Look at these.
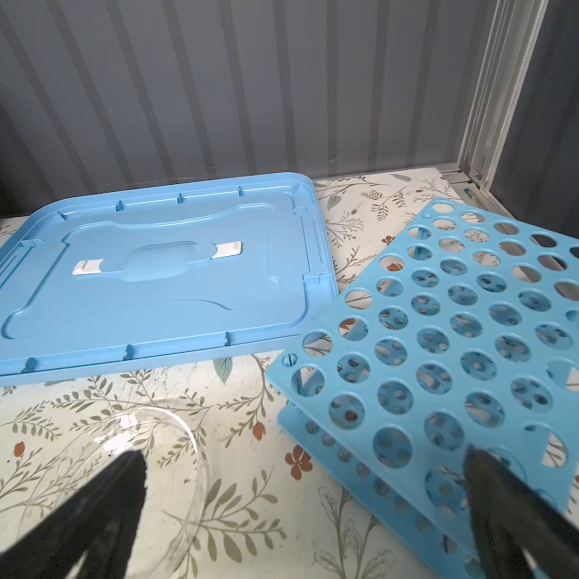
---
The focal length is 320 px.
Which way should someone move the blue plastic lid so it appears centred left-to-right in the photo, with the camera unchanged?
right

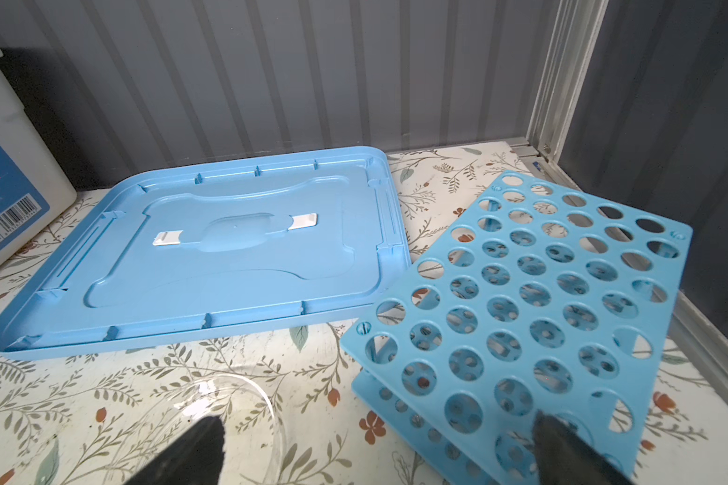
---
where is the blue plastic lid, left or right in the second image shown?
left

